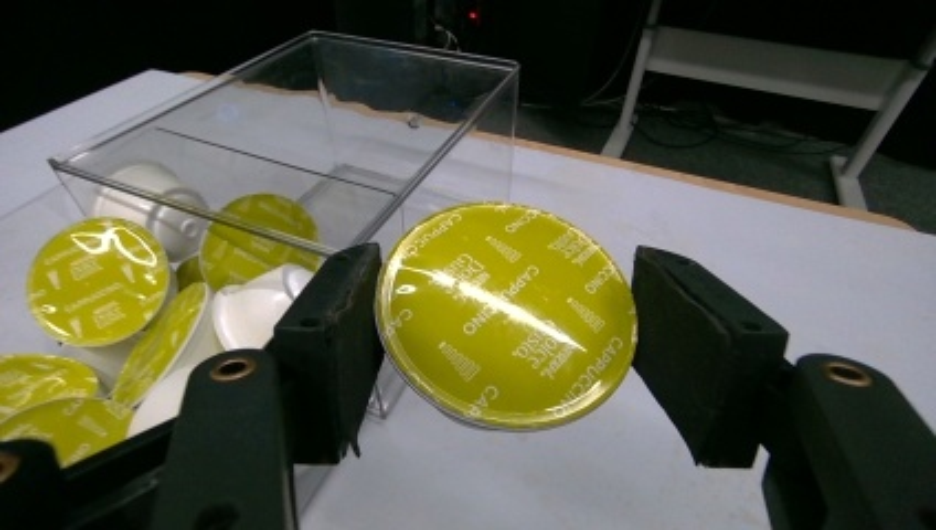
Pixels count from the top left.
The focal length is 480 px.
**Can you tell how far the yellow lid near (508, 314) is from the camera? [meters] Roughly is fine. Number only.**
0.09

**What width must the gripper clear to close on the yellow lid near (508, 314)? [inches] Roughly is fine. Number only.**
2

